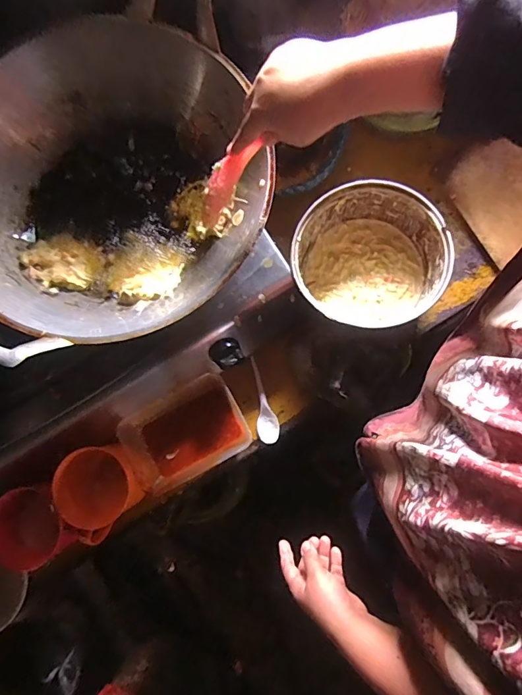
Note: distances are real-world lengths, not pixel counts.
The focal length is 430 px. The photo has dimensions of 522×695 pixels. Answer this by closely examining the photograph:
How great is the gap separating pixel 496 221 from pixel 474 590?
582 mm

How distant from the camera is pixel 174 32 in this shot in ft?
1.70

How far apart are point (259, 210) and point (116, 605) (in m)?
1.22

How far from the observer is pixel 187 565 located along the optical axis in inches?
50.70

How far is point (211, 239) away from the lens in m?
0.55

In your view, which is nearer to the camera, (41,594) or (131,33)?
(131,33)

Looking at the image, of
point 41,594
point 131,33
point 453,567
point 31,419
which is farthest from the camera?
point 41,594

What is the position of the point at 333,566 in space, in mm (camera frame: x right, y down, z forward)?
(95, 286, 560)

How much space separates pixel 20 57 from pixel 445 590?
60.7 cm

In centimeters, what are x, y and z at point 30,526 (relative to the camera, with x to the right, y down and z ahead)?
(-32.7, 25.4, 61.1)

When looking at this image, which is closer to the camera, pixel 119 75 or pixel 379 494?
pixel 379 494

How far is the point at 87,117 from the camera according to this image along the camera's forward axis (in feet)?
1.89

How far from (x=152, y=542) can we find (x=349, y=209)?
1.10 m

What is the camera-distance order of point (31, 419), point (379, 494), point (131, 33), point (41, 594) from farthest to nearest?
point (41, 594) > point (31, 419) > point (131, 33) > point (379, 494)

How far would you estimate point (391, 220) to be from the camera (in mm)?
663

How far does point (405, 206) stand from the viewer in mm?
610

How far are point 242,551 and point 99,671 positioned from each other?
47.4cm

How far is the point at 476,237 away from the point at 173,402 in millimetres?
532

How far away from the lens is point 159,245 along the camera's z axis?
55.8 centimetres

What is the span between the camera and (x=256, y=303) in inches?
23.29

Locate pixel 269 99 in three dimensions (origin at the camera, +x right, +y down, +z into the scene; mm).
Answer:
(7, -209, 362)

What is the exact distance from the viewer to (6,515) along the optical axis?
23.41 inches
